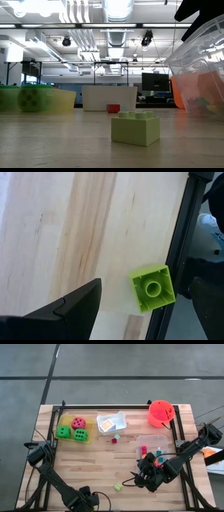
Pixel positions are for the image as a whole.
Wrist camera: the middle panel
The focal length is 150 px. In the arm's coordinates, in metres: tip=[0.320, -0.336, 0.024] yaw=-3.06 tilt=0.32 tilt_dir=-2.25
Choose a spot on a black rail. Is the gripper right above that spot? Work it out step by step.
Black rail: pixel (177, 252)
Where the gripper would land: (138, 276)
Offset right in the picture ~ 0.043 m
Offset up in the picture ~ 0.019 m
Picture right, in the arm's axes = (cos(yaw), sin(yaw)) = (cos(-3.06), sin(-3.06)) = (-0.997, -0.082)
Picture up, in the arm's axes = (-sin(yaw), cos(yaw)) = (0.082, -0.997)
Move = offset right * picture right + offset up * picture up = 0.043 * (-0.997, -0.082) + 0.019 * (0.082, -0.997) = (-0.041, -0.022) m
Goal = tip + move = (0.320, -0.336) + (-0.041, -0.022) = (0.279, -0.358) m
Length of the move = sqrt((-0.041)**2 + (-0.022)**2) = 0.047 m
Lined up (within 0.02 m)? 0.047 >= 0.02, so no
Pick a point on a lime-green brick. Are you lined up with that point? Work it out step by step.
Lime-green brick: pixel (152, 288)
Where the gripper would land: (138, 276)
Offset right in the picture ~ 0.011 m
Offset up in the picture ~ -0.010 m
Picture right, in the arm's axes = (cos(yaw), sin(yaw)) = (cos(-3.06), sin(-3.06)) = (-0.997, -0.082)
Picture up, in the arm's axes = (-sin(yaw), cos(yaw)) = (0.082, -0.997)
Move = offset right * picture right + offset up * picture up = 0.011 * (-0.997, -0.082) + (-0.010) * (0.082, -0.997) = (-0.012, 0.009) m
Goal = tip + move = (0.320, -0.336) + (-0.012, 0.009) = (0.308, -0.327) m
Length of the move = sqrt((-0.012)**2 + 0.009**2) = 0.015 m
Lined up (within 0.02 m)? 0.015 < 0.02, so yes
